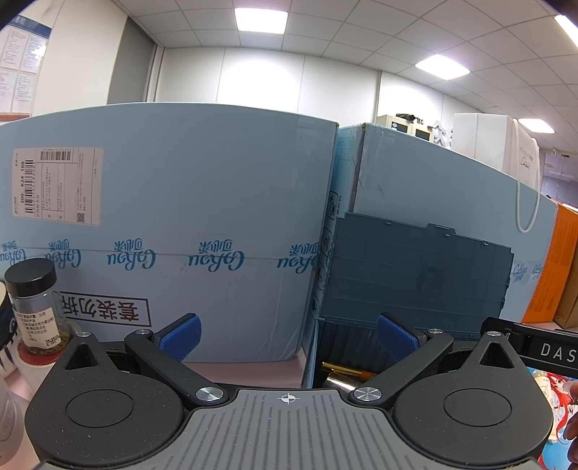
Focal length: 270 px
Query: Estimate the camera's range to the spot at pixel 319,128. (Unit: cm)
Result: 23.1
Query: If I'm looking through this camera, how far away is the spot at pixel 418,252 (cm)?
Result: 23.6
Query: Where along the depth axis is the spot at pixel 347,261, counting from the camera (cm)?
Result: 24.4
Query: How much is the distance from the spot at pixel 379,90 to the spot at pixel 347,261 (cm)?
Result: 428.4
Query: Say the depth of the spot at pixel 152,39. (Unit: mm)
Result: 2606
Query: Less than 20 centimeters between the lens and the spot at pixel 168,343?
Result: Yep
